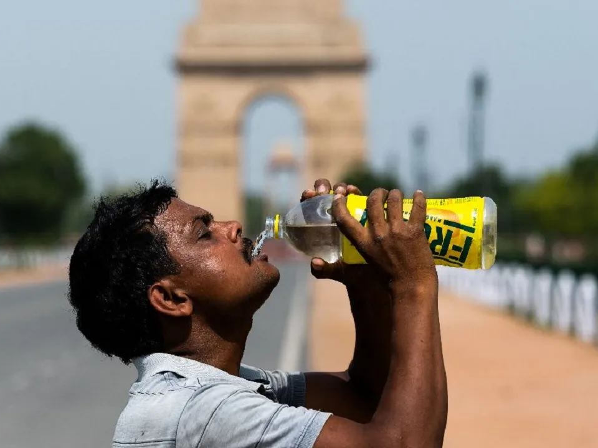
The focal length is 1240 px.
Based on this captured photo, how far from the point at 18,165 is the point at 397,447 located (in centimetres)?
7946

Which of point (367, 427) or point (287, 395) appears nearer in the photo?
point (367, 427)

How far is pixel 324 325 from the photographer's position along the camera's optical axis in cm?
2059

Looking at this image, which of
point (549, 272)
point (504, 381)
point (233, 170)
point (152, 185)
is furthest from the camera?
point (233, 170)

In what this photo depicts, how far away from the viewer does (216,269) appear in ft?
7.99

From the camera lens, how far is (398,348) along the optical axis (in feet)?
7.19

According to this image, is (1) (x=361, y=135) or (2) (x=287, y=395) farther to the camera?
(1) (x=361, y=135)

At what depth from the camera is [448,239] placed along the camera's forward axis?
8.62 ft

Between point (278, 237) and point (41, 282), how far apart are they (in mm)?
43487

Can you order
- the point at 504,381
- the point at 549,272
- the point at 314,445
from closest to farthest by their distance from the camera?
1. the point at 314,445
2. the point at 504,381
3. the point at 549,272

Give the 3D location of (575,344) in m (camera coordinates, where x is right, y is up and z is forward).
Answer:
(3.77, -1.65, 17.00)

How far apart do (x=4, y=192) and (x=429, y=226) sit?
76.4 m

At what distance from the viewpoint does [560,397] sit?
11202 mm

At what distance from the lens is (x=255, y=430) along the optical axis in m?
2.12

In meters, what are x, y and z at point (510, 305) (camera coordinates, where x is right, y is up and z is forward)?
(4.42, -1.71, 25.99)

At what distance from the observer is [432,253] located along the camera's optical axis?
7.99 feet

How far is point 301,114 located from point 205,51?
24.2 ft

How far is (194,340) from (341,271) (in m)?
0.41

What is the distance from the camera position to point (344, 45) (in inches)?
3125

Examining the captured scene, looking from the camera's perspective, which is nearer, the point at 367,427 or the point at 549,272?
the point at 367,427

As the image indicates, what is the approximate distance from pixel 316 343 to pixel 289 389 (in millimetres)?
13439

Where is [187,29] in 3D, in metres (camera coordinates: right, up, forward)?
(-7.14, 12.51, 79.52)

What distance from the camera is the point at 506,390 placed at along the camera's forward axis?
11829 millimetres
